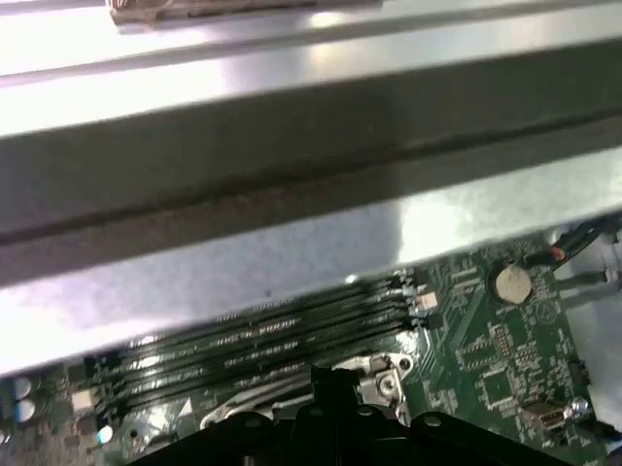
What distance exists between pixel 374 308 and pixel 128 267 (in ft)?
0.545

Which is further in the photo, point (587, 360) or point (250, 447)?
point (587, 360)

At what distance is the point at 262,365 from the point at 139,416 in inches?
2.27

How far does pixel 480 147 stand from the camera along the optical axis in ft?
0.128

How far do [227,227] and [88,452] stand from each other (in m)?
0.182

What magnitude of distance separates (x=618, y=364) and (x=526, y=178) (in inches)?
10.19

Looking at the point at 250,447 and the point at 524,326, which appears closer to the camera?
the point at 250,447

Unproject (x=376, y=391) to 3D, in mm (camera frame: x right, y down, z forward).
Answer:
(32, 72, 180)

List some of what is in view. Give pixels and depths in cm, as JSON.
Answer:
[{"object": "case wall", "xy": [292, 194], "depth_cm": 3.5}]

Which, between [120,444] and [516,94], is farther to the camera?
[120,444]

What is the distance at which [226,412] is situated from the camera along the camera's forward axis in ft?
0.563

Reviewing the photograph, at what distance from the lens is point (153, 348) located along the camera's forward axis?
171 millimetres

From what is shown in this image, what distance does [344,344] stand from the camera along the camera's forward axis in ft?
0.607

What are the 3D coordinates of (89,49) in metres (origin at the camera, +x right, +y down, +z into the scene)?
(-0.117, -0.102, 0.204)

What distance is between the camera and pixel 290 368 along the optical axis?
0.589 ft

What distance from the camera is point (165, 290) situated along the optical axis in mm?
33

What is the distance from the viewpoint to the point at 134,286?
0.106 ft

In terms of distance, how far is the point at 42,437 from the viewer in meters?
0.161
